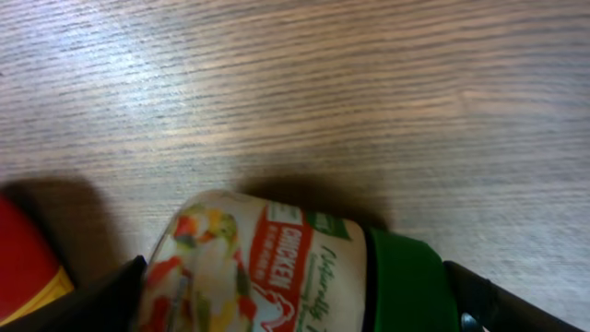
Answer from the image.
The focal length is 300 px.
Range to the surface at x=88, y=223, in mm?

Roughly 149 millimeters.

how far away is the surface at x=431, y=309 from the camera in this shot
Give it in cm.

I'd estimate 7.8 centimeters.

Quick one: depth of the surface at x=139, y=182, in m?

Looks like 0.138 meters.

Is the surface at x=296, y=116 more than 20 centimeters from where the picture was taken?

no

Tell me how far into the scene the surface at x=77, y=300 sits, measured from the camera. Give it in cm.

It's roughly 6.6 centimeters from the lens.

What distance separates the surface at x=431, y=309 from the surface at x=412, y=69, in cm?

Roughly 7.9 centimeters.

